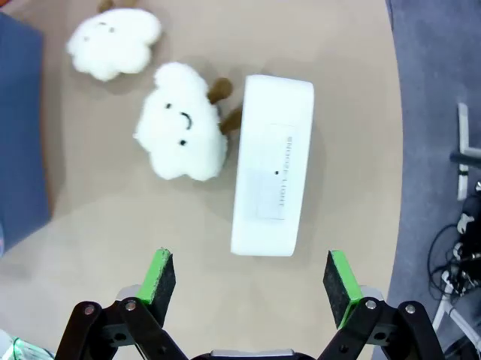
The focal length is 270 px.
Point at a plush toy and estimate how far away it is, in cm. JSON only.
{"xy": [181, 130], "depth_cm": 21.1}
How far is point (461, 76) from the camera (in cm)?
92.7
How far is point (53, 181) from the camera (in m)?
0.272
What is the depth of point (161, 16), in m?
0.234
